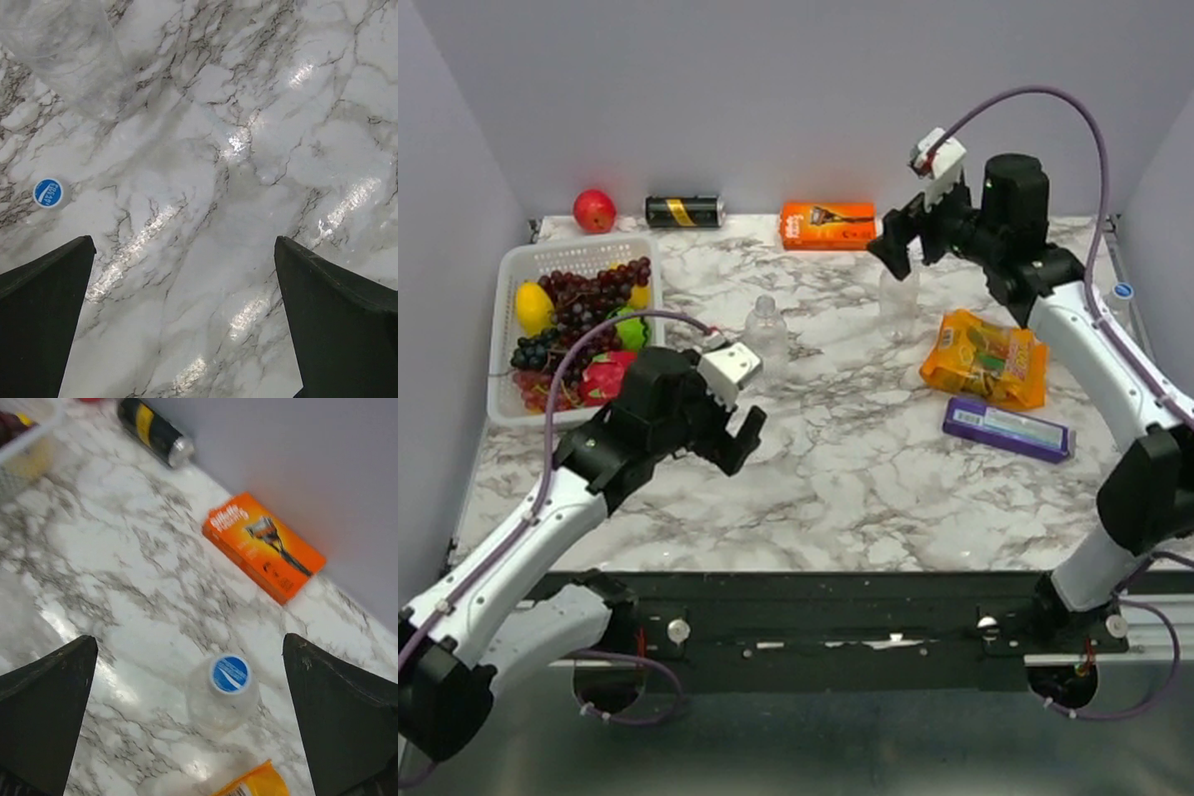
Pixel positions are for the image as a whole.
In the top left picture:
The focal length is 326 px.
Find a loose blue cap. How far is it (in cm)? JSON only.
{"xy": [48, 192], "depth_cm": 29.2}
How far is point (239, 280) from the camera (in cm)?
29.6
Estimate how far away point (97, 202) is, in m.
0.305
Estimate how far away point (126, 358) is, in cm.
29.3
